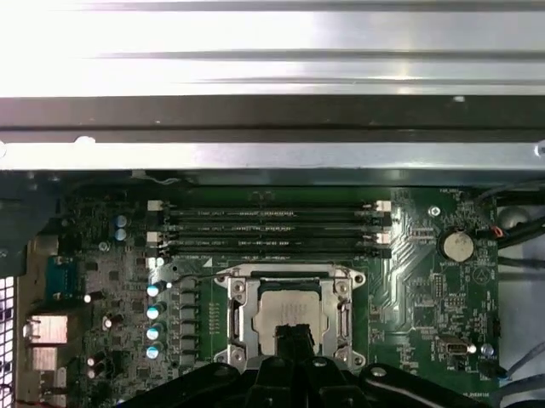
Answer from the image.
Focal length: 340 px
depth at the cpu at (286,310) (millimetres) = 222
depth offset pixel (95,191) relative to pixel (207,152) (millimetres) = 151
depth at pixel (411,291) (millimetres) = 230
